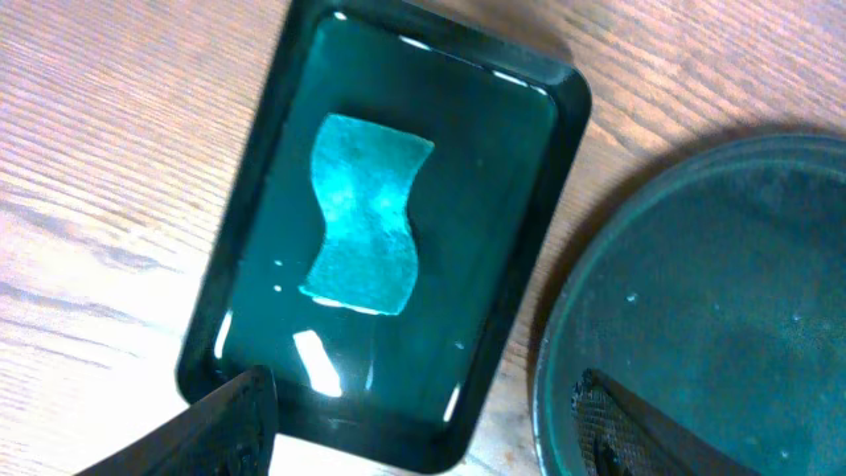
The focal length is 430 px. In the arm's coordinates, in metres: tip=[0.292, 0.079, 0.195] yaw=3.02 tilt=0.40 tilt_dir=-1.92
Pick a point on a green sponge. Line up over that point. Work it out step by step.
Green sponge: pixel (368, 158)
Going straight down, the gripper lands at: (397, 274)
Offset right in the image ≈ -0.018 m
Offset up in the image ≈ 0.071 m
Image right, in the arm's axes = (cos(yaw), sin(yaw)) = (cos(3.02), sin(3.02)) = (-0.993, 0.121)
Image up, in the arm's axes = (-sin(yaw), cos(yaw)) = (-0.121, -0.993)
Move = offset right × image right + offset up × image up = -0.018 × (-0.993, 0.121) + 0.071 × (-0.121, -0.993) = (0.009, -0.073) m
New position = tip + move = (0.292, 0.079) + (0.009, -0.073) = (0.301, 0.006) m
Length of the move = √(0.009² + (-0.073)²) = 0.074 m
Lined up before the move (within 0.02 m)? 0.074 ≥ 0.02, so no
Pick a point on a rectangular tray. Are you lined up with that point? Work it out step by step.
Rectangular tray: pixel (377, 64)
Going straight down, the gripper lands at: (397, 274)
Offset right in the image ≈ -0.013 m
Offset up in the image ≈ 0.136 m
Image right, in the arm's axes = (cos(yaw), sin(yaw)) = (cos(3.02), sin(3.02)) = (-0.993, 0.121)
Image up, in the arm's axes = (-sin(yaw), cos(yaw)) = (-0.121, -0.993)
Move = offset right × image right + offset up × image up = -0.013 × (-0.993, 0.121) + 0.136 × (-0.121, -0.993) = (-0.004, -0.137) m
New position = tip + move = (0.292, 0.079) + (-0.004, -0.137) = (0.288, -0.058) m
Length of the move = √((-0.004)² + (-0.137)²) = 0.137 m
Lined up (within 0.02 m)? 0.137 ≥ 0.02, so no
